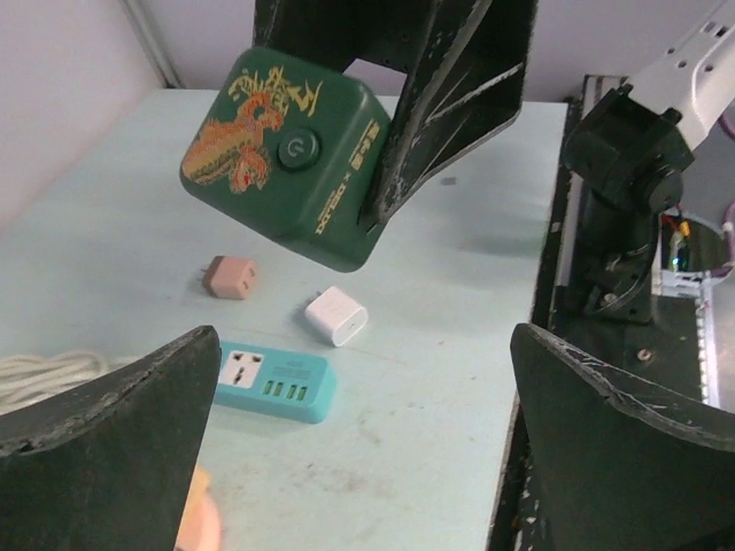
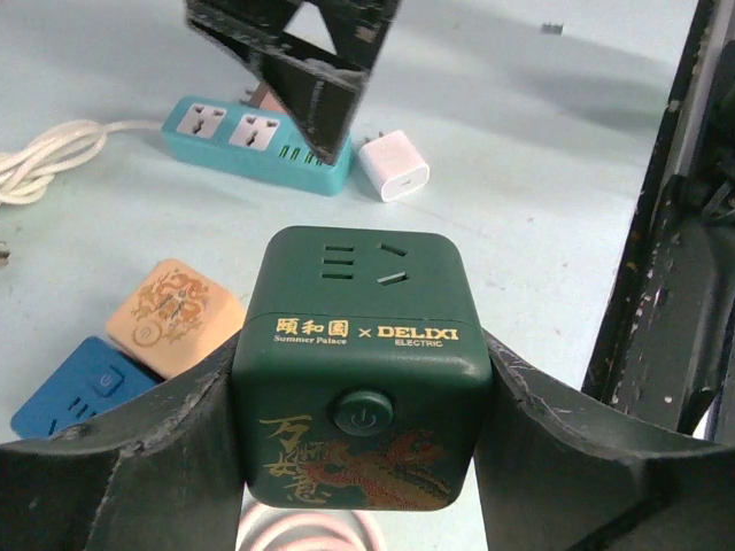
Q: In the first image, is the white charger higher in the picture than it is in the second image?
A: no
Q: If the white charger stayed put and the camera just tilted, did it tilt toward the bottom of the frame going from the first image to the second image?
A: yes
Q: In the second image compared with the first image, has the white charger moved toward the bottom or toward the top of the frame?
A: toward the top
